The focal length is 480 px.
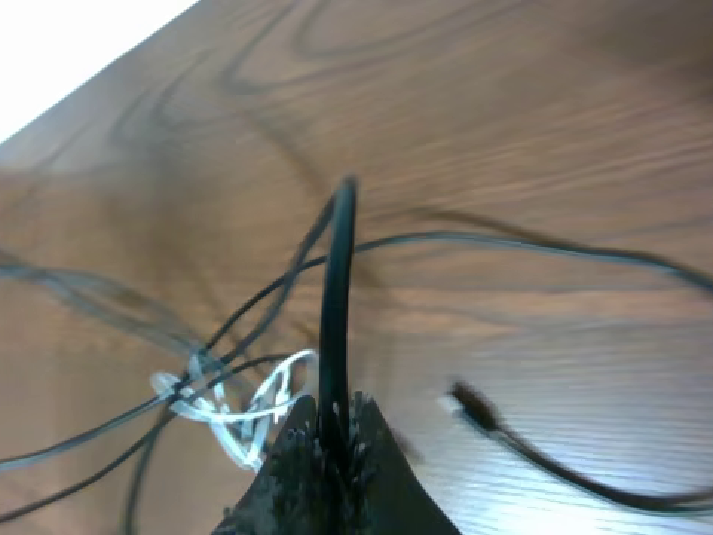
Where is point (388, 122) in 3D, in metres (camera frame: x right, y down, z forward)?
(0.022, -0.104, 0.346)

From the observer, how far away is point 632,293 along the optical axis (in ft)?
0.843

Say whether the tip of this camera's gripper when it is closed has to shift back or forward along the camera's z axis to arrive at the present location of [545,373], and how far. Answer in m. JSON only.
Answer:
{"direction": "forward", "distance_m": 0.183}

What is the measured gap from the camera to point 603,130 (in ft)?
0.883

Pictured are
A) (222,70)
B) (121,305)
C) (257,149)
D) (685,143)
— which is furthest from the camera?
(121,305)

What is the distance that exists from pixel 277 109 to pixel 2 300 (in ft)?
2.010

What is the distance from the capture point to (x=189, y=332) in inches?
17.96

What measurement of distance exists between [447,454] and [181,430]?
0.895ft

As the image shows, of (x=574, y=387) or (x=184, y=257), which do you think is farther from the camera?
(x=184, y=257)

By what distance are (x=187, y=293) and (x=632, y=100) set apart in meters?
0.386

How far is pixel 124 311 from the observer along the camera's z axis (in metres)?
0.523

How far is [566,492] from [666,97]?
21.4 centimetres

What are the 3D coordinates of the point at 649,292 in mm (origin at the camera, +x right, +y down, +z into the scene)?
(148, 12, 253)

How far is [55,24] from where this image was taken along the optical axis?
50.5cm

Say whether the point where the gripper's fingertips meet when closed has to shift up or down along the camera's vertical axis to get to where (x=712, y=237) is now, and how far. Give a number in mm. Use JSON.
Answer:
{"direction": "up", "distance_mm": 49}

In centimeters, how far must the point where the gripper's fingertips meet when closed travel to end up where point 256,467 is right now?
33.9

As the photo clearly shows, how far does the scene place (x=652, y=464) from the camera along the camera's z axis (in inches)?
9.75

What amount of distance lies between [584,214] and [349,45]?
0.708ft

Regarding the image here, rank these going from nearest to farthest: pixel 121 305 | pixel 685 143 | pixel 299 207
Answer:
pixel 685 143 → pixel 299 207 → pixel 121 305

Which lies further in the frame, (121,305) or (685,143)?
(121,305)

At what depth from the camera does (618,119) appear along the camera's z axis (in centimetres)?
26.5

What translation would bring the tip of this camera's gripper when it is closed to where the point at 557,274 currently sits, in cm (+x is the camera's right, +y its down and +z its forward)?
(11.9, -3.1, 18.3)

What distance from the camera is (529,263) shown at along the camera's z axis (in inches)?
11.28

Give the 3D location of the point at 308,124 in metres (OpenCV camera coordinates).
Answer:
(-0.040, -0.116, 0.388)

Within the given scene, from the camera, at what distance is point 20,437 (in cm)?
65.7

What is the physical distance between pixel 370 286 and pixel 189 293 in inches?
8.15
